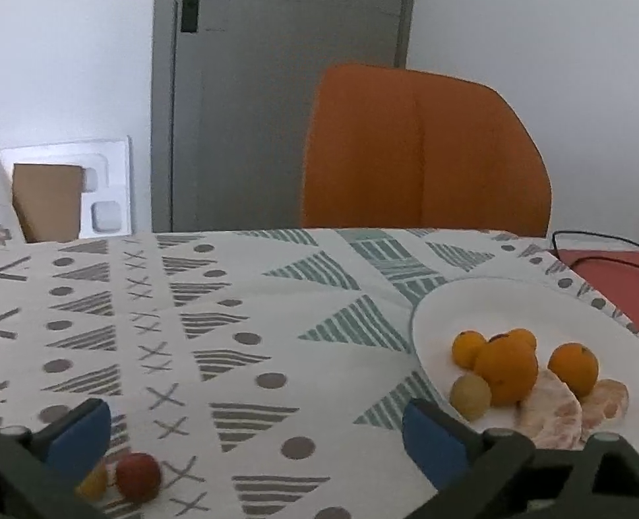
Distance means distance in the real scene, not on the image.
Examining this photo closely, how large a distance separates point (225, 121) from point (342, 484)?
60.34 inches

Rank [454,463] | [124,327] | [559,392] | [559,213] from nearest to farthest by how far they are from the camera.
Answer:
1. [454,463]
2. [559,392]
3. [124,327]
4. [559,213]

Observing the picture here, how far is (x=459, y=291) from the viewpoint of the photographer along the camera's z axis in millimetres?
362

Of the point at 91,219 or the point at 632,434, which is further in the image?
the point at 91,219

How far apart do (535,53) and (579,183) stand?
1.201ft

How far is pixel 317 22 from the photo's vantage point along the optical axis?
5.120ft

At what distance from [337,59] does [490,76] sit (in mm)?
572

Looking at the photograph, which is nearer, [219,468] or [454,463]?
[454,463]

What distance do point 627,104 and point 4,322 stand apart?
1.15m

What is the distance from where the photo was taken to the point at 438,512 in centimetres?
6.8

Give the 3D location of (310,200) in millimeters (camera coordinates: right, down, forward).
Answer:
(-11, -82, 682)

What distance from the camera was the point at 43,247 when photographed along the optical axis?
41.2cm

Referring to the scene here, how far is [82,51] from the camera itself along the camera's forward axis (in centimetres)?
134.6

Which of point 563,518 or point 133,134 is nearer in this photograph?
point 563,518

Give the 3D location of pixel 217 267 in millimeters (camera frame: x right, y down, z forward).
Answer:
(-87, 6, 415)

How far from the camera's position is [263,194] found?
5.841ft

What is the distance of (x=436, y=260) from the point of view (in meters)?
0.48

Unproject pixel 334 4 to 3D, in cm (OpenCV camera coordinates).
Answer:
(7.1, -88.6, 154.9)

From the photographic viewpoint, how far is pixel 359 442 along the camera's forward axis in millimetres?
260

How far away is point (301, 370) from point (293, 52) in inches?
59.07

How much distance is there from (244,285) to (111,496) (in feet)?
0.70

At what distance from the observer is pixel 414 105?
80.4cm

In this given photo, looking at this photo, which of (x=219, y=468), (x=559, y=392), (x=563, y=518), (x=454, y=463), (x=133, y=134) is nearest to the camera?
(x=563, y=518)
